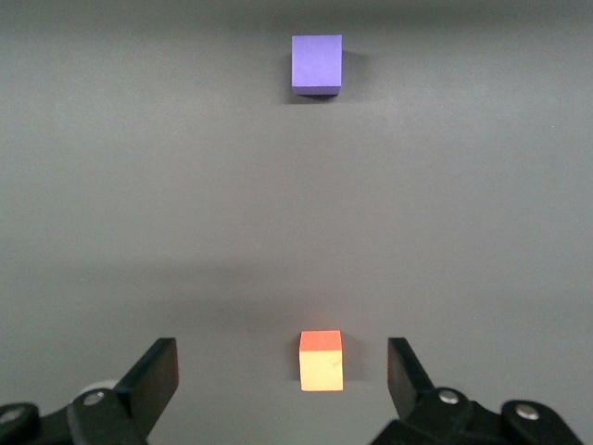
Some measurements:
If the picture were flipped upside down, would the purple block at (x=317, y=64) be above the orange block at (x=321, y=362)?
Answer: no
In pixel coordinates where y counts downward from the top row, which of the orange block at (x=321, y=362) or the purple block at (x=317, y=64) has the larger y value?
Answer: the orange block
